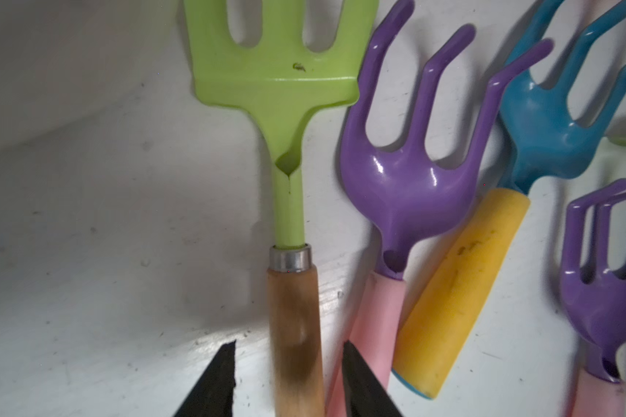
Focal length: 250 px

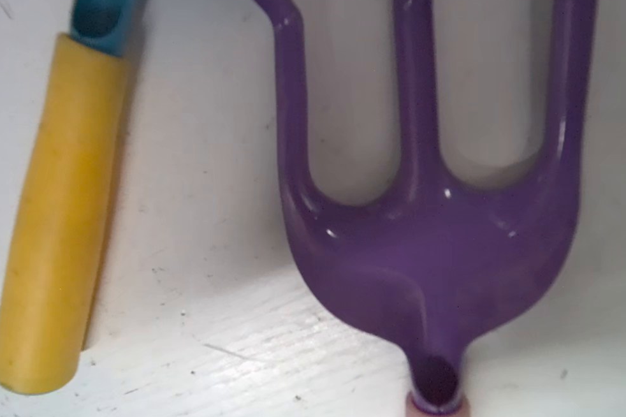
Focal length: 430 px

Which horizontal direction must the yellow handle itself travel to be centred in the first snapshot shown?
left

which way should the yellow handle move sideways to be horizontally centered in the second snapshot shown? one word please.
right

